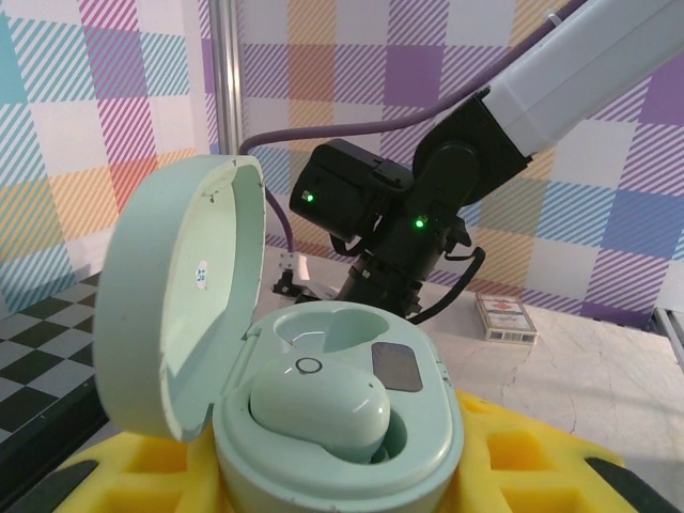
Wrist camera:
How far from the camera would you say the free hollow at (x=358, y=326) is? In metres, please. 0.099
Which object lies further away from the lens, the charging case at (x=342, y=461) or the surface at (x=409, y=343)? surface at (x=409, y=343)
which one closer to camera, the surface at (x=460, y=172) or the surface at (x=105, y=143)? surface at (x=460, y=172)
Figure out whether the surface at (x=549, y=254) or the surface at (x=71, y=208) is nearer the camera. surface at (x=71, y=208)
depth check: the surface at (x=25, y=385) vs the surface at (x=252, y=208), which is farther surface at (x=25, y=385)
